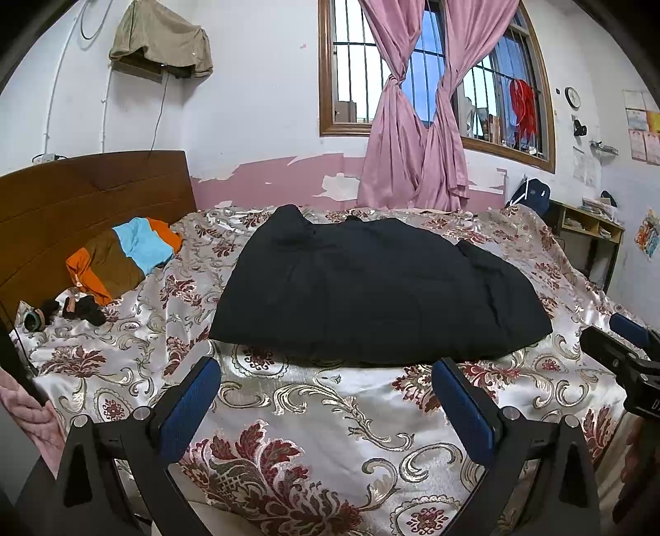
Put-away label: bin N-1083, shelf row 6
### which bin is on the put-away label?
Bin N-1083

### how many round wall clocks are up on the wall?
There is one, to the right of the window.

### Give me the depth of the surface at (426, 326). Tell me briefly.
309 millimeters or so.

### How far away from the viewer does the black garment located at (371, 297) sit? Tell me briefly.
Estimated at 316 millimeters.

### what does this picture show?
A dark garment spread out on a bed with a floral cover, seen from a gripper camera in a bedroom.

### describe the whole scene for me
A bedroom with a large bed under a shiny floral spread, with a dark garment laid out in the middle and a small pile of orange, brown and light blue cloth near the wooden headboard. Behind it are barred windows with pink curtains and a small wooden table off to the right. Black gripper parts with blue pads show at the lower and right edges.

